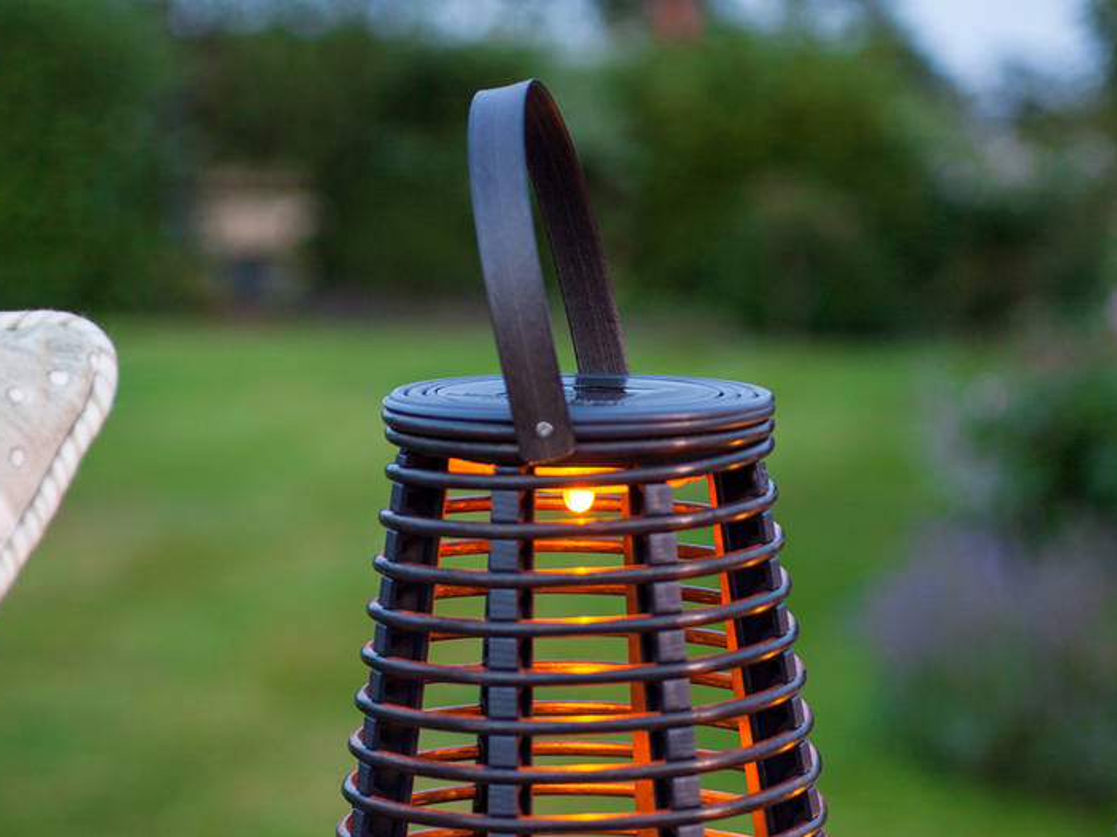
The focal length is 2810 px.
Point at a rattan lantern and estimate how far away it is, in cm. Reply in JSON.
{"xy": [587, 817], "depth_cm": 119.2}
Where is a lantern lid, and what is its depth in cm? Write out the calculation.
Location: (587, 408)
Endpoints: (384, 414), (772, 408)
Size in pixels = √((772 - 384)² + (414 - 408)²) = 388 px
Physical size ≈ 16.7 cm
Depth = focal length · physical size / size in pixels = 2810 · 16.7 / 388 = 120.9 cm
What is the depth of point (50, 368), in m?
1.17
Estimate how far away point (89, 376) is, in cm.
117.5
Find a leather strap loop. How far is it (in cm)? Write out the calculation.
Location: (516, 261)
Endpoints: (513, 86), (564, 455)
Size in pixels = √((564 - 513)² + (455 - 86)²) = 373 px
Physical size ≈ 15.6 cm
Depth = focal length · physical size / size in pixels = 2810 · 15.6 / 373 = 117.5 cm
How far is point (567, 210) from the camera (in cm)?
132.7
